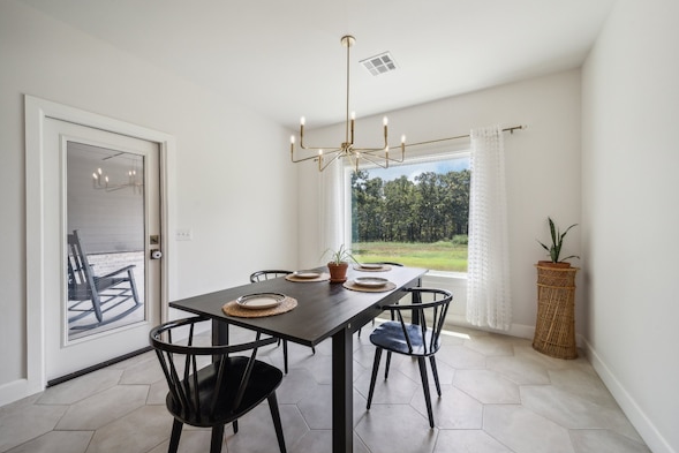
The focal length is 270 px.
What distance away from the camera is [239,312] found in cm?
142

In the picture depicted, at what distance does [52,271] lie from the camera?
215cm

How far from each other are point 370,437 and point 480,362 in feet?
4.31

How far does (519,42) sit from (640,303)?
2120mm

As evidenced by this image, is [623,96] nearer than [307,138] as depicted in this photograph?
Yes

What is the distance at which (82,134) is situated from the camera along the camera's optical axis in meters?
2.29

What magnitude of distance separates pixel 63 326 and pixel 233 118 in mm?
2556

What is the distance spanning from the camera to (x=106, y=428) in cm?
165

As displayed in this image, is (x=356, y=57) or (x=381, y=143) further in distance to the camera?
(x=381, y=143)

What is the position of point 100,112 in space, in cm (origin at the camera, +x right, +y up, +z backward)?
(-195, 93, -233)

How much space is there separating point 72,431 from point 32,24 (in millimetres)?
2685

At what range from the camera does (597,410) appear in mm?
1683

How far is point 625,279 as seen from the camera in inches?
68.1

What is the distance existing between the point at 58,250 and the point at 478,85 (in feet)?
13.4

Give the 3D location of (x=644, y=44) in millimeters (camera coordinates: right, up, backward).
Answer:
(1760, 1047, -1535)

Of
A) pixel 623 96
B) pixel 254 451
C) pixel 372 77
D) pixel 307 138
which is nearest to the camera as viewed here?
pixel 254 451

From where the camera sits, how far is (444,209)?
340 cm

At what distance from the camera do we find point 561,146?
2.63 meters

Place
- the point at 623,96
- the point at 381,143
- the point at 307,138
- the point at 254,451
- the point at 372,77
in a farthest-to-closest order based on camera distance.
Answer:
the point at 307,138, the point at 381,143, the point at 372,77, the point at 623,96, the point at 254,451

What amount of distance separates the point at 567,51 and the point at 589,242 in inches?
66.2

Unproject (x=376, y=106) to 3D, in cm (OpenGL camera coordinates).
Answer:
(47, 150, -345)

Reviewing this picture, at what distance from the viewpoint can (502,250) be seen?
2791mm

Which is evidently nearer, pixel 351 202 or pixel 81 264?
pixel 81 264
